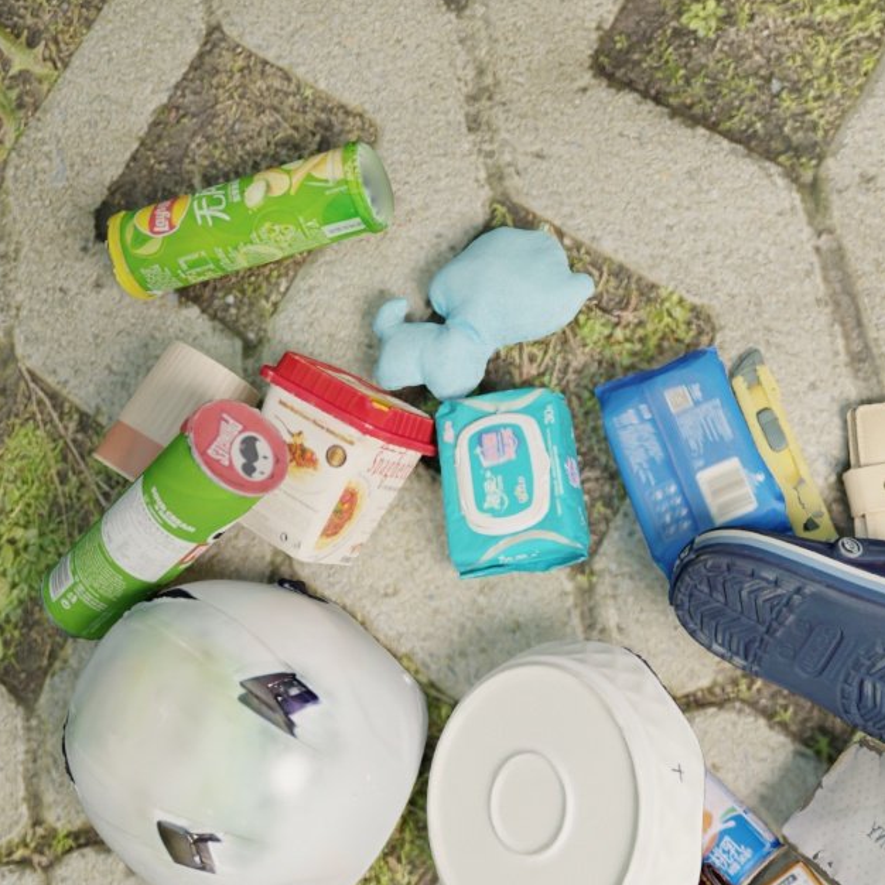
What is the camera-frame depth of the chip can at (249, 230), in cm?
101.0
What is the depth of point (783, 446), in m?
0.864
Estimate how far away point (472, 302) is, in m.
0.921
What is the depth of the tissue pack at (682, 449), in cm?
86.8
